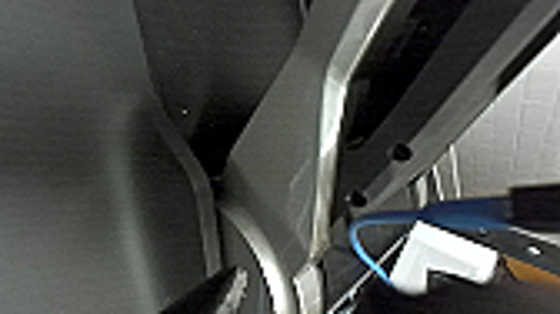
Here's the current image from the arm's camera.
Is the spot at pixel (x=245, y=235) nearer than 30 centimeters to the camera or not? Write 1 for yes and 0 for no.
1
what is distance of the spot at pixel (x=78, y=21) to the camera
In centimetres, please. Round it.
15 centimeters or so.
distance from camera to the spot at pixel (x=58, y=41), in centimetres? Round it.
Somewhere near 15 centimeters.
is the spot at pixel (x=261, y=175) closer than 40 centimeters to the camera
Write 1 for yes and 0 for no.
1
